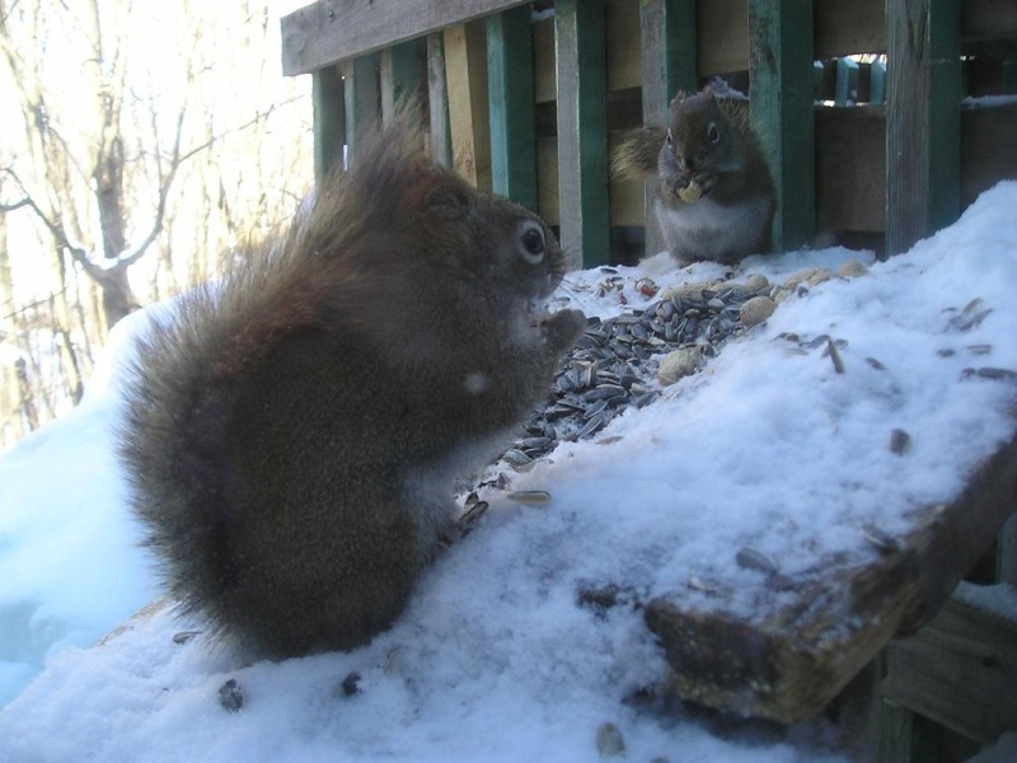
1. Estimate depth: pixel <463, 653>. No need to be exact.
1.3 m.
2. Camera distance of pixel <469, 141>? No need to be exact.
2.3 m.
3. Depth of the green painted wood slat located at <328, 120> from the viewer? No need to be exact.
2.6 m.
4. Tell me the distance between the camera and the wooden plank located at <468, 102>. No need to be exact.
2.3 m.
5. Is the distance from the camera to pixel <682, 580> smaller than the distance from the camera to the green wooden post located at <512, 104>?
Yes.
